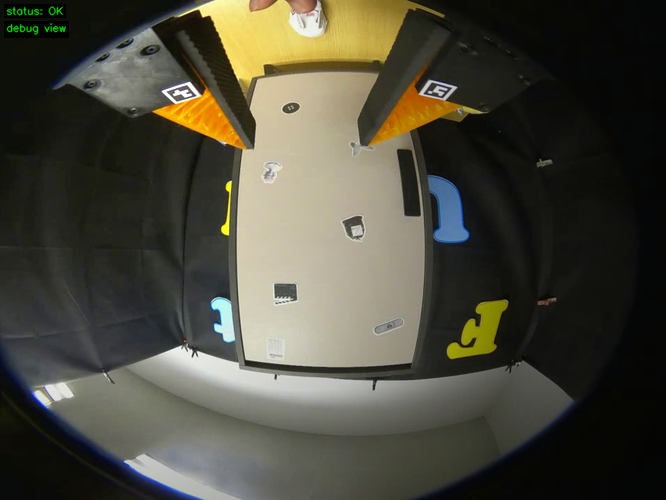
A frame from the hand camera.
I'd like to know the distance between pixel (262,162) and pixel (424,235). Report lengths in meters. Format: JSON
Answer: {"estimate_m": 0.344}
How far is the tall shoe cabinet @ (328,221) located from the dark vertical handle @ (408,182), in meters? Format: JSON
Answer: {"estimate_m": 0.170}
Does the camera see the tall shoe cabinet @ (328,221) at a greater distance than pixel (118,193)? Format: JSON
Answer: {"estimate": false}
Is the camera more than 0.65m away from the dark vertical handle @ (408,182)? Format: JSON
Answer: {"estimate": false}
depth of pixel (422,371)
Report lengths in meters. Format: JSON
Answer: {"estimate_m": 0.929}
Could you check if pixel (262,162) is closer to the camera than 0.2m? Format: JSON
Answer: {"estimate": false}
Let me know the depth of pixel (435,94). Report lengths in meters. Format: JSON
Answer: {"estimate_m": 0.069}
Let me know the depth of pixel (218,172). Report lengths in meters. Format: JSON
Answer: {"estimate_m": 1.066}
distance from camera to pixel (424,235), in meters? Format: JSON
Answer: {"estimate_m": 0.388}
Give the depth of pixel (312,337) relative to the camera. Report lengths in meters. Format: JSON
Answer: {"estimate_m": 0.400}
